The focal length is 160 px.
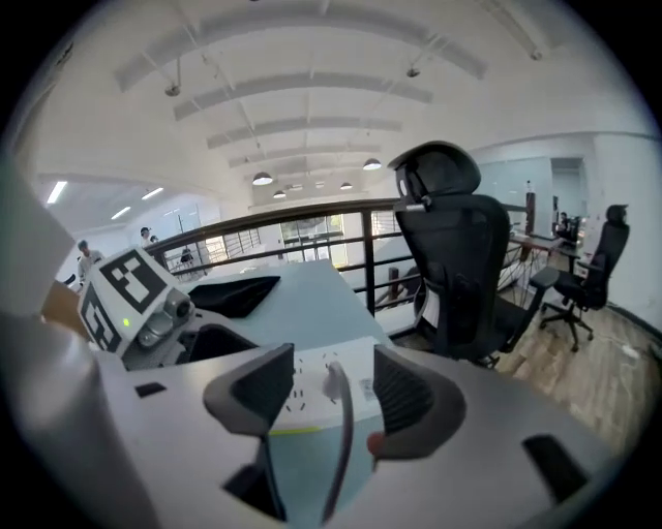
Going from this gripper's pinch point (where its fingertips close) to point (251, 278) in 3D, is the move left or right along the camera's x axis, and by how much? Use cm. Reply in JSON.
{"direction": "left", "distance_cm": 28.7}

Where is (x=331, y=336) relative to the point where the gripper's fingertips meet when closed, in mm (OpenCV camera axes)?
(3, 65, 140)

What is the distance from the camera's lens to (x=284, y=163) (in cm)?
466.7

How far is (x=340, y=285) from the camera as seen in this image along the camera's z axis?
0.43 metres

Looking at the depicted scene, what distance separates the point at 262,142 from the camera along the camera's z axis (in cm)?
346.0

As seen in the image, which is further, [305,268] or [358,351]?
[305,268]

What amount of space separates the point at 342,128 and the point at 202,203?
4.85 meters

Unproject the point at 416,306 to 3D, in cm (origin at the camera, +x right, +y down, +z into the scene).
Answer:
(45.7, 22.6, 79.4)

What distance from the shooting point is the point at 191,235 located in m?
0.72

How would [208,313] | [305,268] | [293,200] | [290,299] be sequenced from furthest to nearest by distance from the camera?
[293,200] → [305,268] → [290,299] → [208,313]

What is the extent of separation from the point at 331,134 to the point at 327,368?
5.29 metres

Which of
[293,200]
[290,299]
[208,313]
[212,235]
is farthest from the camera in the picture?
[293,200]

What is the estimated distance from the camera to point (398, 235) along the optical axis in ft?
3.28

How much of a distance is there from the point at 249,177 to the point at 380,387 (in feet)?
21.20

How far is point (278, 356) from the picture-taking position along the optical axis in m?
0.07

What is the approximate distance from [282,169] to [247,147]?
154.8cm

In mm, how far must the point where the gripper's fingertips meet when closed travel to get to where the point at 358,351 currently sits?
95

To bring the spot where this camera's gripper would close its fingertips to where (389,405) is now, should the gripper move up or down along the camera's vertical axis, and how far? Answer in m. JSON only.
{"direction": "down", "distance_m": 0.027}

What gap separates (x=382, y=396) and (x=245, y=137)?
5237 millimetres

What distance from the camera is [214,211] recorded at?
427.4 centimetres

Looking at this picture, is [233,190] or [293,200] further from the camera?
[293,200]

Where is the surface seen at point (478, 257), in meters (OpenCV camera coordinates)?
(0.402, -0.022, 0.342)

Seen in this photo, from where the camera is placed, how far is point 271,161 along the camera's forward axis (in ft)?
14.54

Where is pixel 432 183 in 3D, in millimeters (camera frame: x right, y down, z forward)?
(297, -248, 391)

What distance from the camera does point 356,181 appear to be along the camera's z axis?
5.84m

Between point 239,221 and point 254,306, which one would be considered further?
point 239,221

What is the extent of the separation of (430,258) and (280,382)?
707mm
